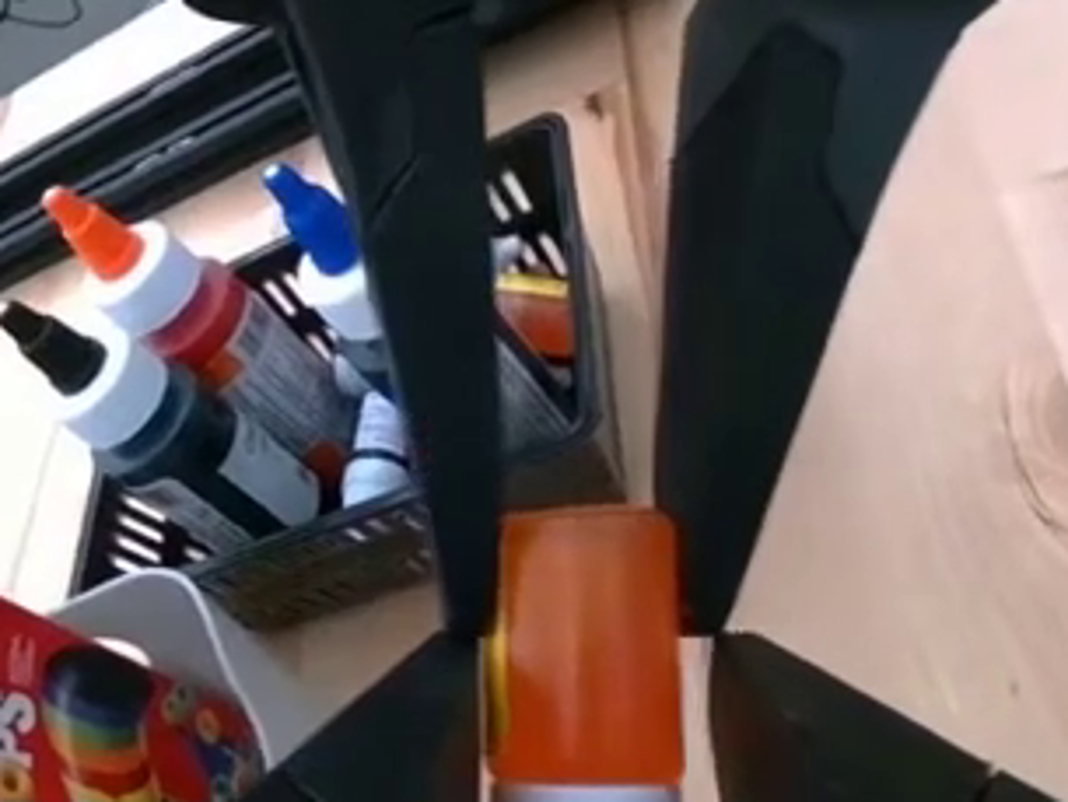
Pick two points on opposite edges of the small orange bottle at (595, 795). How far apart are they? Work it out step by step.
Real span ≈ 1.6 cm
Endpoints: (491, 799), (677, 792)
Span in pixels = sqrt((677 - 491)^2 + (799 - 792)^2) = 186 px
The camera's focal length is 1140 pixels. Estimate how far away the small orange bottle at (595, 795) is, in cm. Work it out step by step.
Depth = focal length * real span / span in pixels = 1140 * 1.6 / 186 = 9.8 cm
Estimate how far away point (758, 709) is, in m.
0.089
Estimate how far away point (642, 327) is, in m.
0.326
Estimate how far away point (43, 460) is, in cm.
44.7
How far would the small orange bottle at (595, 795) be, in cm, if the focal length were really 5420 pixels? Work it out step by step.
Depth = focal length * real span / span in pixels = 5420 * 1.6 / 186 = 46.6 cm
